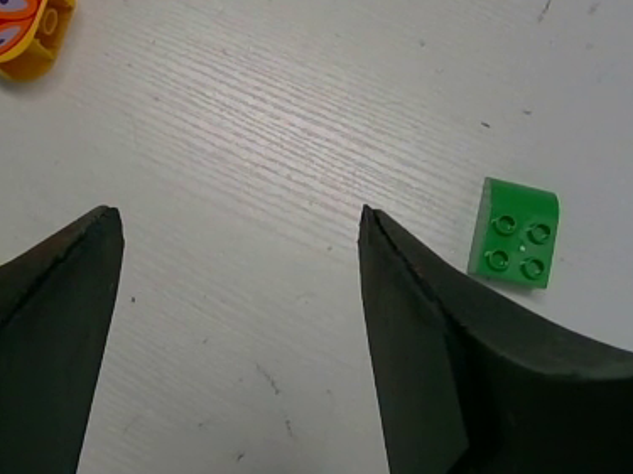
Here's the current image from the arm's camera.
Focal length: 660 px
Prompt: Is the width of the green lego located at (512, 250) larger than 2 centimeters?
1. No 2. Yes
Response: 2

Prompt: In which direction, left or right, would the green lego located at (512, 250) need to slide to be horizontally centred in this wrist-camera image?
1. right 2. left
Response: 2

